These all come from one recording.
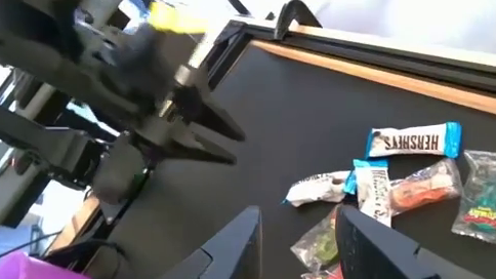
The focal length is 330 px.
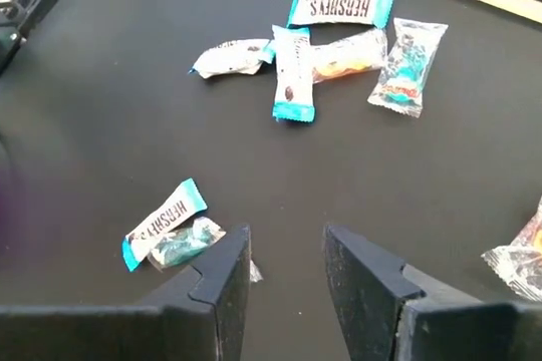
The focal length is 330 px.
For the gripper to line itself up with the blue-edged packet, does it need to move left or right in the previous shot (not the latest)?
right
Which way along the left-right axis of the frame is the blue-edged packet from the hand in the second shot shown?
left
